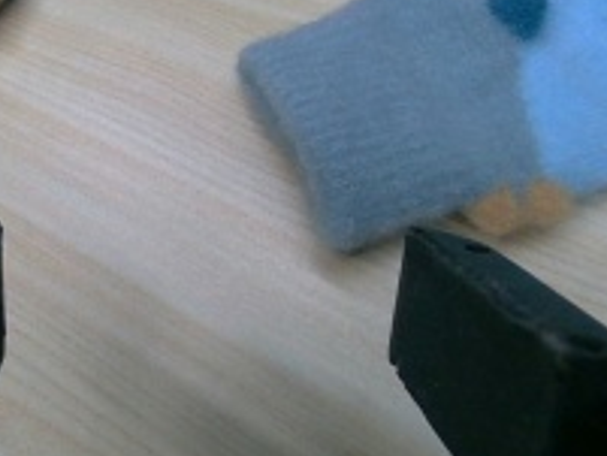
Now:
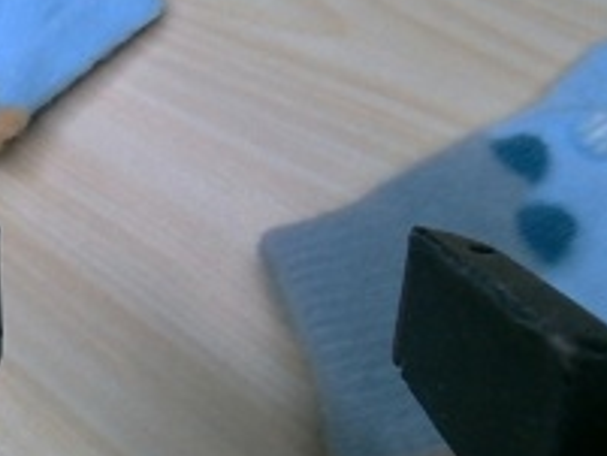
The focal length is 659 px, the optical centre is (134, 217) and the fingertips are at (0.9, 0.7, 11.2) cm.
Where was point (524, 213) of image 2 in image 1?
out of view
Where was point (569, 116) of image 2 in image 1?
out of view
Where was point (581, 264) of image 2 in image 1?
[556, 39]
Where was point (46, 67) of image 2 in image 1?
out of view
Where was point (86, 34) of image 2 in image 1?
out of view
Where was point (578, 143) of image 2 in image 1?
out of view
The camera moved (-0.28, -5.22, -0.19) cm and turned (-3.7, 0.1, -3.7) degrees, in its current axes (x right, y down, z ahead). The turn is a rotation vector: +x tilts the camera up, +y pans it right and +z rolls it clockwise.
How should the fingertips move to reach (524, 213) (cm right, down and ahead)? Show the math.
Same point in image 1: out of view, so can't triangulate
Depth ≈ 14.4 cm
Right of the camera = (x - centre x) * depth / focal length = (524 - 134) * 14.4 / 659 = 8.5 cm
Down from the camera = (y - centre y) * depth / focal length = (213 - 217) * 14.4 / 659 = -0.1 cm
From the fingertips = (right, down, depth) - fingertips = (8.5, -0.1, 14.4) - (0.9, 0.7, 11.2) = (7.6, -0.8, 3.2) cm
Between the fingers? no
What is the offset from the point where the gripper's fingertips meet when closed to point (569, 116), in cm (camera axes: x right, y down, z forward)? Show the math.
Same point in image 1: out of view, so can't triangulate
Depth ≈ 15.7 cm
Right of the camera = (x - centre x) * depth / focal length = (569 - 134) * 15.7 / 659 = 10.4 cm
Down from the camera = (y - centre y) * depth / focal length = (116 - 217) * 15.7 / 659 = -2.4 cm
From the fingertips = (right, down, depth) - fingertips = (10.4, -2.4, 15.7) - (0.9, 0.7, 11.2) = (9.5, -3.1, 4.5) cm
Between the fingers? no
